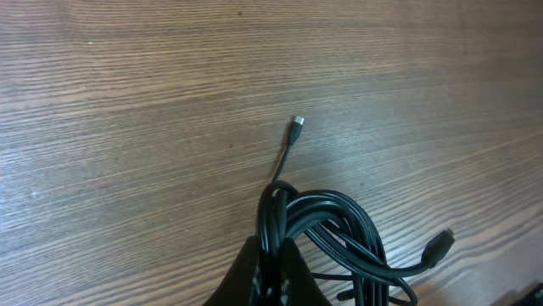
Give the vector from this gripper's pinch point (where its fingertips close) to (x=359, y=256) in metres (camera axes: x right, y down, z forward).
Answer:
(0.042, 0.014, 0.032)

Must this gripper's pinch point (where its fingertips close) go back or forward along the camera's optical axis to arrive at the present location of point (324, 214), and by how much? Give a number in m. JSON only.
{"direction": "forward", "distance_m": 0.026}

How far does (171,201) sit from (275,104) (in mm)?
121

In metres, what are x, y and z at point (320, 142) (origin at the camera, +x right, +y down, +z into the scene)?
(0.047, -0.011, 0.269)

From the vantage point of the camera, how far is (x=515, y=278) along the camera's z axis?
394 millimetres

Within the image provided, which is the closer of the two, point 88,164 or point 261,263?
point 261,263

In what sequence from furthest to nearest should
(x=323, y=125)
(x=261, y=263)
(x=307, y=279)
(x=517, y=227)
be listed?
(x=517, y=227)
(x=323, y=125)
(x=261, y=263)
(x=307, y=279)

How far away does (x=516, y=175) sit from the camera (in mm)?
402

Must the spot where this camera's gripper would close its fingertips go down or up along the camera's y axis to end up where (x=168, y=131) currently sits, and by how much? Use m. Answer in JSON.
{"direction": "up", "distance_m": 0.051}

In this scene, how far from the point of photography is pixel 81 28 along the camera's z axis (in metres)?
0.193

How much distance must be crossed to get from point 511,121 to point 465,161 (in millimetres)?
124

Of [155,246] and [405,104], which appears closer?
[155,246]

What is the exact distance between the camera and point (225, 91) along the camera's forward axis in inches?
9.17

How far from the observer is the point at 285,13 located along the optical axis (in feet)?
0.846

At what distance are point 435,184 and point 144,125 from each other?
0.326 meters

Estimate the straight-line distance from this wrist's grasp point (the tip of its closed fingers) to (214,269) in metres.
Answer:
0.150

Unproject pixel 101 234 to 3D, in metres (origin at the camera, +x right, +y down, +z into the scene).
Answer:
(-0.121, 0.057, 0.194)

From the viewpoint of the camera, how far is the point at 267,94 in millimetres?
248

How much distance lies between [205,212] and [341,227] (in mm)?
129

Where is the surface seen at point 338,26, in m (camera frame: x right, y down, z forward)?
(0.068, -0.130, 0.281)

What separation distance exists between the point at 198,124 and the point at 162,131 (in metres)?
0.028

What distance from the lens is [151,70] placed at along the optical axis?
21.0 cm

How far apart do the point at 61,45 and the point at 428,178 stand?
14.81 inches

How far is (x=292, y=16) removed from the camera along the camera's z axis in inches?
10.26

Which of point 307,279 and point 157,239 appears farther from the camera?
point 157,239

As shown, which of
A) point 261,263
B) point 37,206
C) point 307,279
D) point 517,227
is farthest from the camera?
point 517,227

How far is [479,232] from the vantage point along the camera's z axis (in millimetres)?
365
